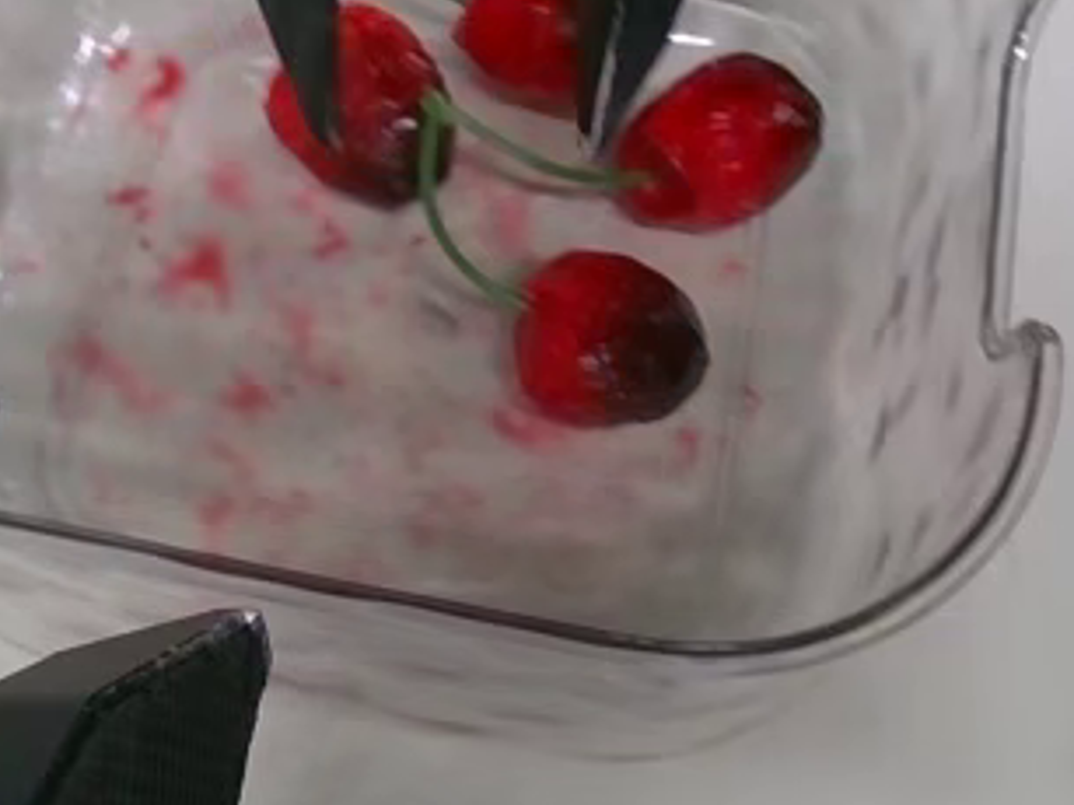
Q: I need the width of the cherry located at (725, 141). Use centimetres. Tell me briefly.
A: It measures about 2.5 centimetres.
